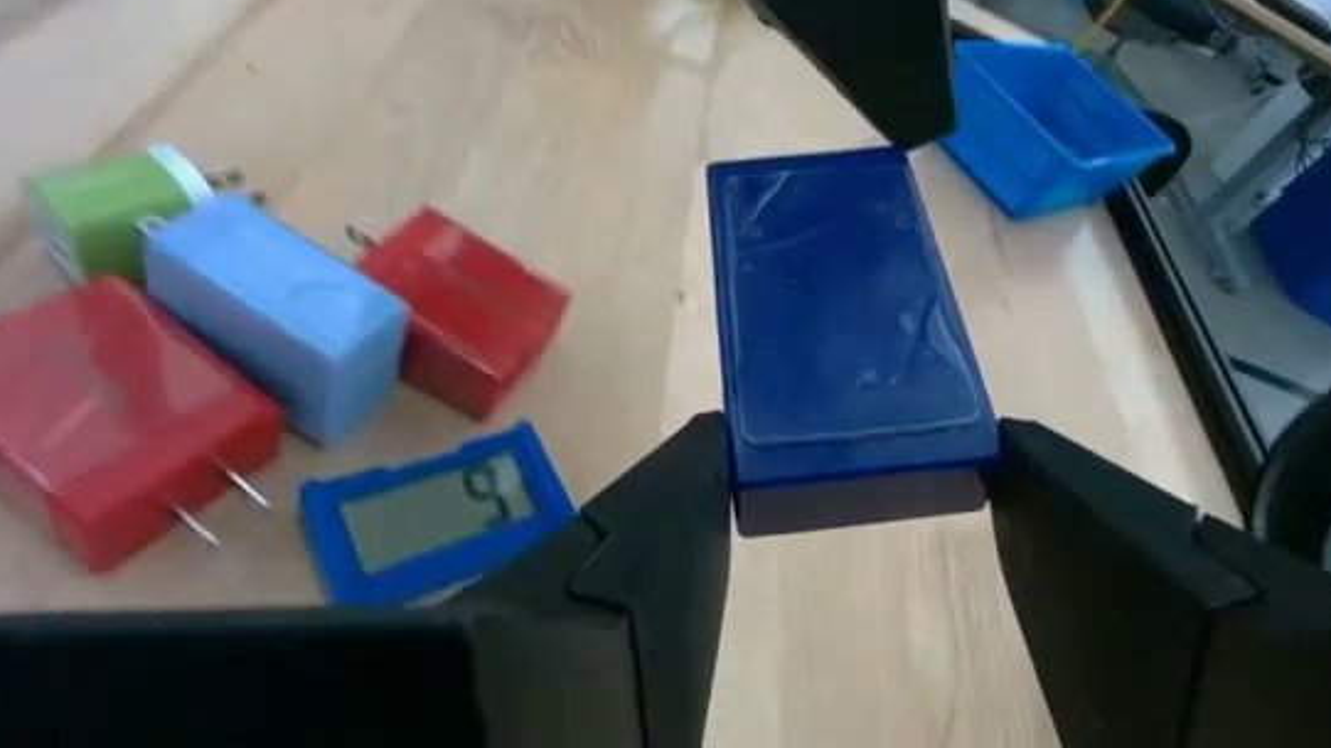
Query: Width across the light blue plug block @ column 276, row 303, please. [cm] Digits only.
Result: 3.6
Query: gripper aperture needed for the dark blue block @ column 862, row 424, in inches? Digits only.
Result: 1.3
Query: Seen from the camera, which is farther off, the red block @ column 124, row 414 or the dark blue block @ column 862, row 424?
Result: red block
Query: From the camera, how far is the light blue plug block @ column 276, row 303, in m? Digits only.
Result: 0.194
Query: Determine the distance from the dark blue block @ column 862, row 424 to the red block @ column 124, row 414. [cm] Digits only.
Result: 17.8
